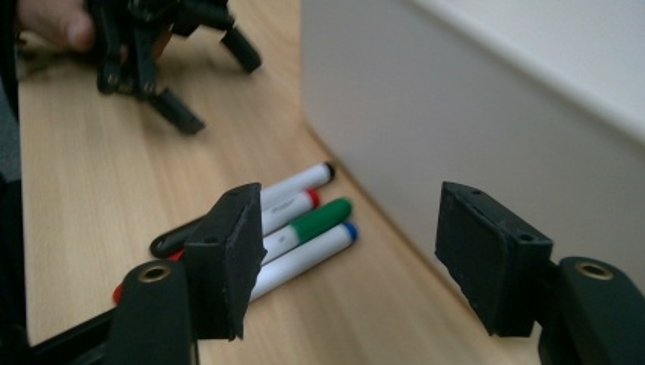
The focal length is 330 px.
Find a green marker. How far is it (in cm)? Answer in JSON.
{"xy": [323, 218], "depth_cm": 22.0}
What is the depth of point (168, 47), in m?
0.340
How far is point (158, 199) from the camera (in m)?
0.233
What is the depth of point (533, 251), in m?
0.067
